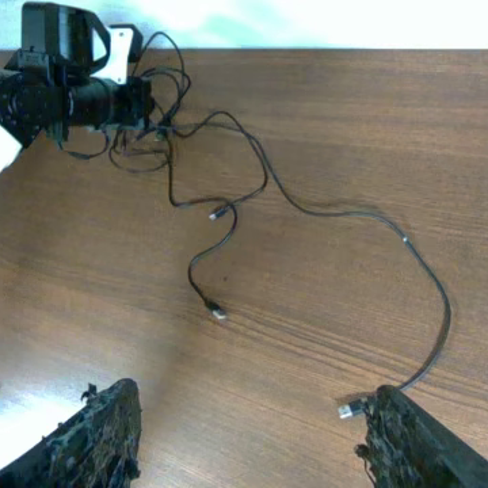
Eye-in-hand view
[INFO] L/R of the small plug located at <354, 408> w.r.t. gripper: right
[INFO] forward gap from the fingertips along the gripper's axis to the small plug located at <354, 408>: 11.4 in
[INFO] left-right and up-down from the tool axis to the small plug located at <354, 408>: 4.0 in right, then 11.4 in down
